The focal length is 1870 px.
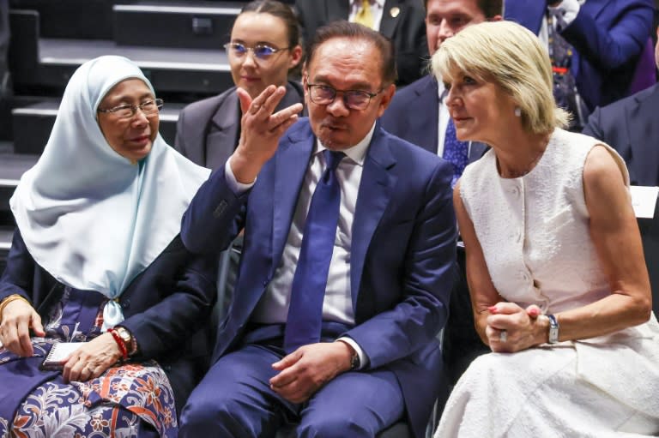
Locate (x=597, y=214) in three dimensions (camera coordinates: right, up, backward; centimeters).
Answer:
(64, 1, -446)

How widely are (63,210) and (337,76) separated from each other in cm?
105

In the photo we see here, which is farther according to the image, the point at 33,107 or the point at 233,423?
the point at 33,107

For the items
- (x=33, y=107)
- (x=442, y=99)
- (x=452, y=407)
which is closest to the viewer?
(x=452, y=407)

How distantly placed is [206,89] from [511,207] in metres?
4.37

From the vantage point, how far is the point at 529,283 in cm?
468

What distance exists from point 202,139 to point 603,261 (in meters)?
2.63

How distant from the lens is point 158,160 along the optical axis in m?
5.54

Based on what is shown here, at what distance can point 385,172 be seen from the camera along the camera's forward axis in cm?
500

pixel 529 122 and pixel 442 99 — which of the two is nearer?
pixel 529 122

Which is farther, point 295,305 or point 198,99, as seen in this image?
point 198,99

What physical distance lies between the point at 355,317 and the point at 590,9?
305 cm

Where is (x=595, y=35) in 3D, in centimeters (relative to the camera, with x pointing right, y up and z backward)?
(102, 70, -719)

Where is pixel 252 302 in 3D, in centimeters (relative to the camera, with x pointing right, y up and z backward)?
(-20, -22, -497)

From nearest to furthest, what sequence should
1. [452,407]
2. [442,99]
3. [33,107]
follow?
[452,407] < [442,99] < [33,107]

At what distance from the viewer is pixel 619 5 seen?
7.61 m

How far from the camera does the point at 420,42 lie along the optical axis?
7887mm

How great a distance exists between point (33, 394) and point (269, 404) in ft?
2.03

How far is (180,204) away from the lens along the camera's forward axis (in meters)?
5.49

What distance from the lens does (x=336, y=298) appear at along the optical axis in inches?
196

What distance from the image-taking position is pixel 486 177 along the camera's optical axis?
4802mm

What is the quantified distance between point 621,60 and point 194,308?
276 centimetres

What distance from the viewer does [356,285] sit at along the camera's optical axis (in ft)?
16.0
